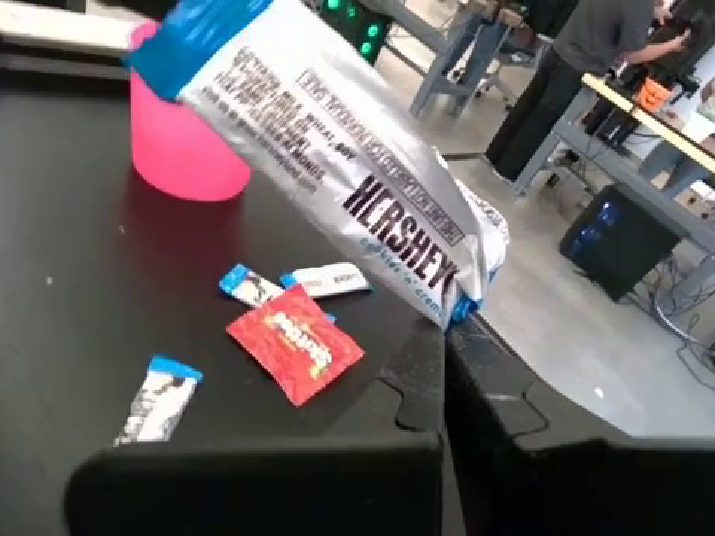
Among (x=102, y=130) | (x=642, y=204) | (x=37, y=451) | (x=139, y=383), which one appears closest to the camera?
(x=37, y=451)

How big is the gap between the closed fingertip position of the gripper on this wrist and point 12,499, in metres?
0.26

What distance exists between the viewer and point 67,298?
13.72 inches

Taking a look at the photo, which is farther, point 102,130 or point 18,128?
point 102,130

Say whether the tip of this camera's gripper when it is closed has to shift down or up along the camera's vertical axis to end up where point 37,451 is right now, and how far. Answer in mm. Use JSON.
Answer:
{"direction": "down", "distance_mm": 82}

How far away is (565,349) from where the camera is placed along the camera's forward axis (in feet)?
6.90

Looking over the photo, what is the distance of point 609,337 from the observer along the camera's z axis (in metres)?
2.35

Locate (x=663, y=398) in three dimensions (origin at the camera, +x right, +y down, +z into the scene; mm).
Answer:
(1416, 603, 2128)

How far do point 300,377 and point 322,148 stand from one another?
291 millimetres

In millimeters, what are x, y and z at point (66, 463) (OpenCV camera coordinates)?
(-158, 107, 275)

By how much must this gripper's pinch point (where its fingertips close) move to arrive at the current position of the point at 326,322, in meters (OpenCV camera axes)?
(-0.043, 0.028, 0.300)

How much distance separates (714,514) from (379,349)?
0.40 meters

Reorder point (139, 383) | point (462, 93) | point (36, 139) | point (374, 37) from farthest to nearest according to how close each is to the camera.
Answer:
point (462, 93)
point (374, 37)
point (36, 139)
point (139, 383)

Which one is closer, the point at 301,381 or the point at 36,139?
the point at 301,381

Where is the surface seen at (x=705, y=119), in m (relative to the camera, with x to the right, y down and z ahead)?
(2.080, -0.886, 2.714)

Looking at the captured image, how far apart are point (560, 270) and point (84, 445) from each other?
272.5cm

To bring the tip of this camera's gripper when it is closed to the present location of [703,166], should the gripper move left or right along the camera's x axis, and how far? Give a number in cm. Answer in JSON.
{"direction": "right", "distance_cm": 192.7}

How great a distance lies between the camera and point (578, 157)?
130.97 inches

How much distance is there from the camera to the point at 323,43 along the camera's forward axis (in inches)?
3.94

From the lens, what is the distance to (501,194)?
10.198 ft

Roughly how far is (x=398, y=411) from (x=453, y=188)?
5.7 cm

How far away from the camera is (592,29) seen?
2.61 metres

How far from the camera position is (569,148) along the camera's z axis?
122.70 inches

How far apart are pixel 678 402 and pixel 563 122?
176.9 cm

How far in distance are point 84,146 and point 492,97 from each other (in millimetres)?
4732

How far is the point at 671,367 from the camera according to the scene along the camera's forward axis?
236.4 cm
